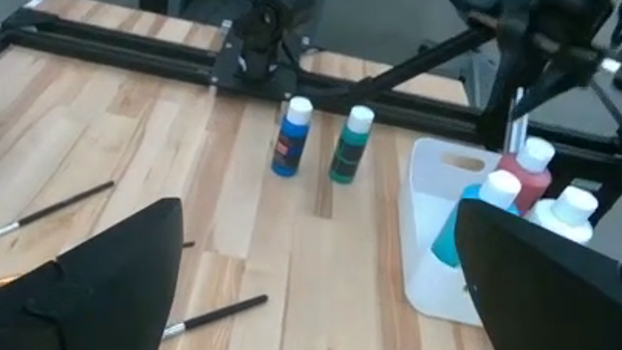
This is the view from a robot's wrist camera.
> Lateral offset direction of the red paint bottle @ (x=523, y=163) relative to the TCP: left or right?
right
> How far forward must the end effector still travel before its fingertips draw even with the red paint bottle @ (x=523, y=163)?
about 12.8 inches
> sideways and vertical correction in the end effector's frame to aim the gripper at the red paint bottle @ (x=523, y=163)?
right by 8.1 inches; down by 4.9 inches
